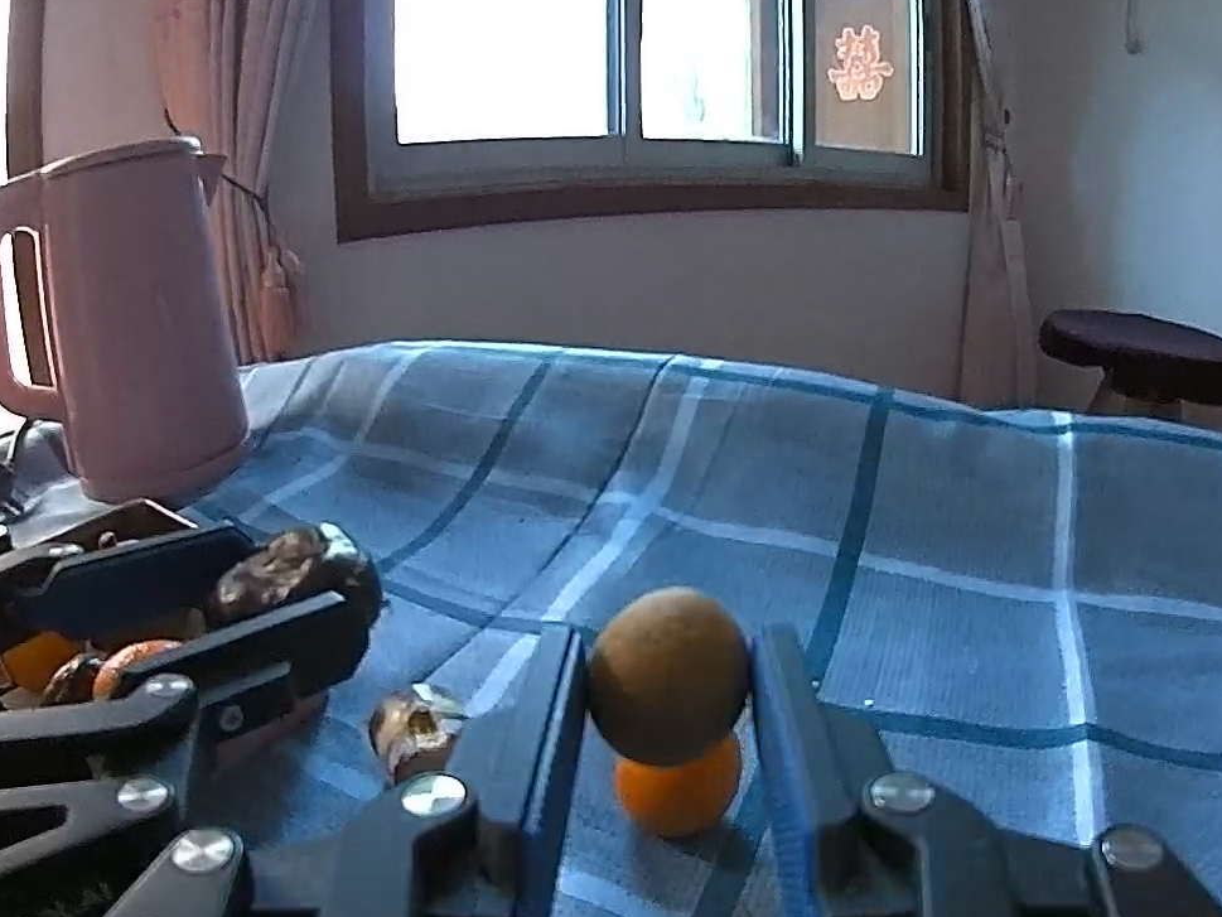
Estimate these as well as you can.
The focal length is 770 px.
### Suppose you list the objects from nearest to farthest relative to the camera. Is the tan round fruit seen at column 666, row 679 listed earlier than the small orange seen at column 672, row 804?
Yes.

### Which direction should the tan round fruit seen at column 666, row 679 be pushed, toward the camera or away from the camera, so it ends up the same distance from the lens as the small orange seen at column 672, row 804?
Away from the camera.

